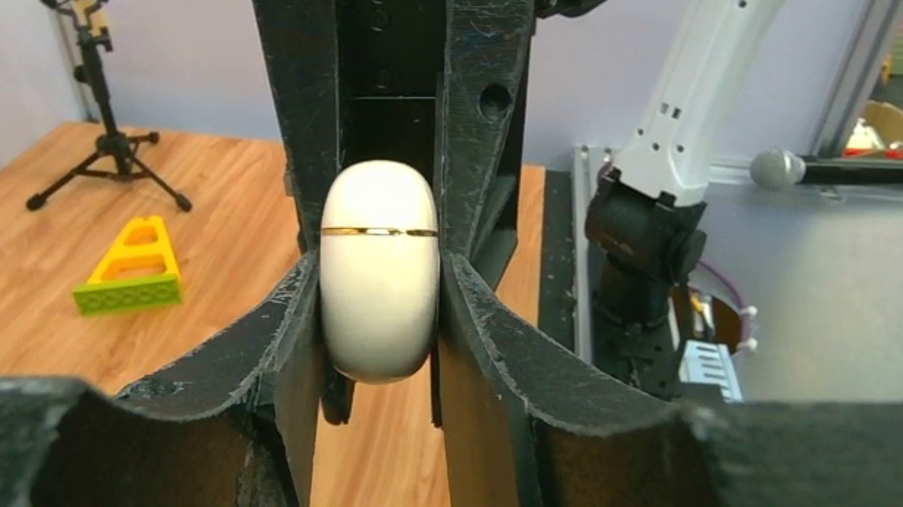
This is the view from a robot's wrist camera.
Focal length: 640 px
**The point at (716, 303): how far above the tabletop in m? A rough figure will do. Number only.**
0.00

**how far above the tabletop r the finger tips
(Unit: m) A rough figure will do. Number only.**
0.34

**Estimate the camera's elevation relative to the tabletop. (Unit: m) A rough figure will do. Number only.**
0.44

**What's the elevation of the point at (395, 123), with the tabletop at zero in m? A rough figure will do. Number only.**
0.35

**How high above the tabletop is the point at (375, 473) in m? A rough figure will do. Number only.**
0.00

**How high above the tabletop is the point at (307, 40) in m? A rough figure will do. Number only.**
0.38

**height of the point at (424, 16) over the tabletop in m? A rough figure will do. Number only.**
0.38

